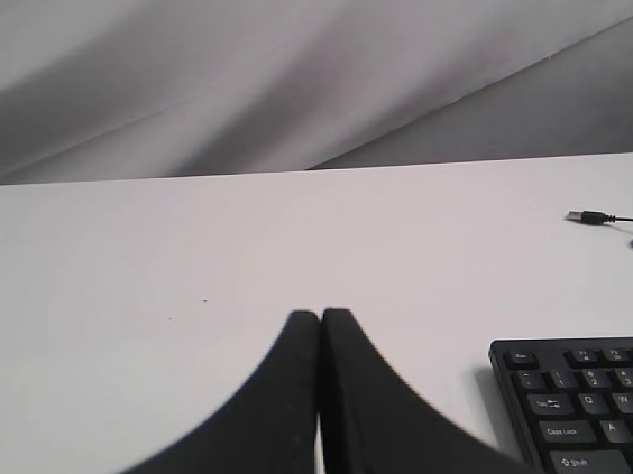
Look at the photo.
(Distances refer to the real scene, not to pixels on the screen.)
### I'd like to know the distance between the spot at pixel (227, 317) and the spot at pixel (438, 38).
Close to 49.4 cm.

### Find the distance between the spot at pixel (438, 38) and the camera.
Maybe 72.8 cm.

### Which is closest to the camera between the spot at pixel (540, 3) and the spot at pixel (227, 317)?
It's the spot at pixel (227, 317).

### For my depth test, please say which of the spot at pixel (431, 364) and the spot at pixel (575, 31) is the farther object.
The spot at pixel (575, 31) is the farther one.

